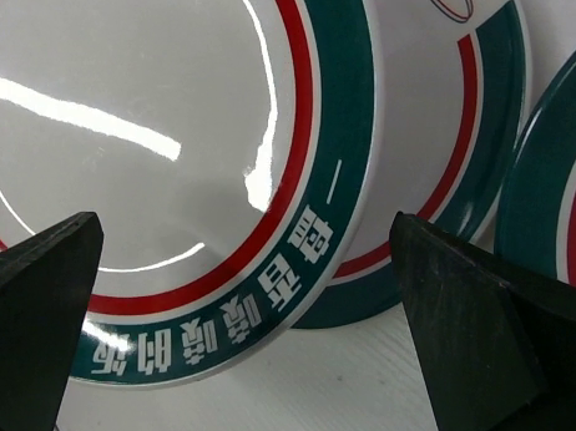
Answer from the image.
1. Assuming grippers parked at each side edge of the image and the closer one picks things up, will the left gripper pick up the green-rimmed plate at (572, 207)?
No.
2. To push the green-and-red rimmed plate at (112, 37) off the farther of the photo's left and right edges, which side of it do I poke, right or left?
Left.
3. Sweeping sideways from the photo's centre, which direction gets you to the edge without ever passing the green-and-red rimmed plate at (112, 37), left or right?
Right.
